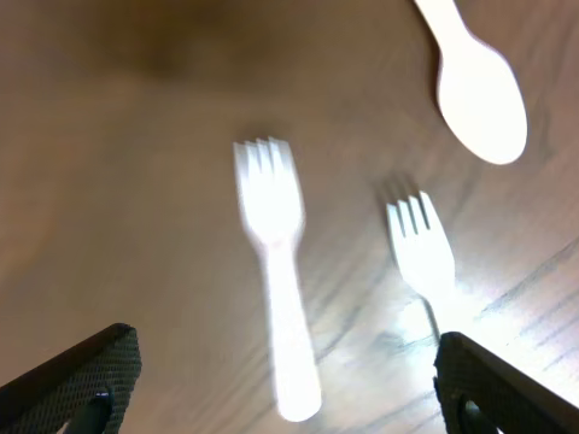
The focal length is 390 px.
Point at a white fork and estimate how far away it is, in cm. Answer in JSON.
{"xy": [417, 236], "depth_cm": 19.7}
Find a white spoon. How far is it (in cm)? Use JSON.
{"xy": [479, 94], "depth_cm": 17.9}
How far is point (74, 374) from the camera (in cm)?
6.8
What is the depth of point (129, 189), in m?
0.199
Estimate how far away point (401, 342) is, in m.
0.214
